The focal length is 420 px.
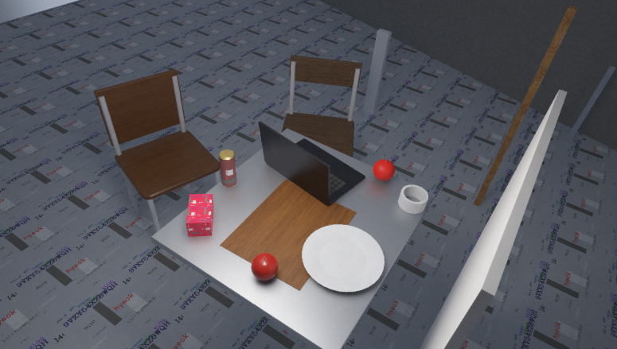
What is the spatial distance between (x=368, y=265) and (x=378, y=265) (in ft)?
0.101

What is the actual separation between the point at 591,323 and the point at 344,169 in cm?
173.0

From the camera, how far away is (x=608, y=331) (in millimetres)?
2166

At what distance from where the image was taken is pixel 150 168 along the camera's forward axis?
220.1cm

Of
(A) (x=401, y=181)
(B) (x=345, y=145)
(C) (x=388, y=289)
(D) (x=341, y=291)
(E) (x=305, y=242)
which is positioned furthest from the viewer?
(B) (x=345, y=145)

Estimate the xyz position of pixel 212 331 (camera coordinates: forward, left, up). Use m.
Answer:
(2.034, 0.469, -0.772)

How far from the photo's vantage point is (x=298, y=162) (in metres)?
1.378

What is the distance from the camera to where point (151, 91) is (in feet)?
7.186

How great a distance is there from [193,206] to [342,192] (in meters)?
0.506

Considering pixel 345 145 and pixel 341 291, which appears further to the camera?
pixel 345 145

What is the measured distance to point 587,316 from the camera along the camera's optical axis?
87.63 inches

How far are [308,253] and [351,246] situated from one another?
0.141 meters

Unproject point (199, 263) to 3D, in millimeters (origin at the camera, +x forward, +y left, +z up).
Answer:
(1213, 319, -261)

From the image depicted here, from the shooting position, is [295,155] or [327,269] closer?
[327,269]

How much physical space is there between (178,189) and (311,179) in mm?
1620

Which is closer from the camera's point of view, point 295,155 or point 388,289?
point 295,155

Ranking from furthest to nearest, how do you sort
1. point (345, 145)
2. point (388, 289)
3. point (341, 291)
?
1. point (345, 145)
2. point (388, 289)
3. point (341, 291)

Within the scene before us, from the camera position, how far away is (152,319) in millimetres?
2061

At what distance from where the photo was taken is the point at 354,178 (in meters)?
1.513

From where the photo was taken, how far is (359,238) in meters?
1.304

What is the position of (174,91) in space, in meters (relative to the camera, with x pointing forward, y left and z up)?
(2.275, 0.728, 0.450)

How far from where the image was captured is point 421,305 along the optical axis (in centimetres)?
221.3

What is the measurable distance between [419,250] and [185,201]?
1.503 m
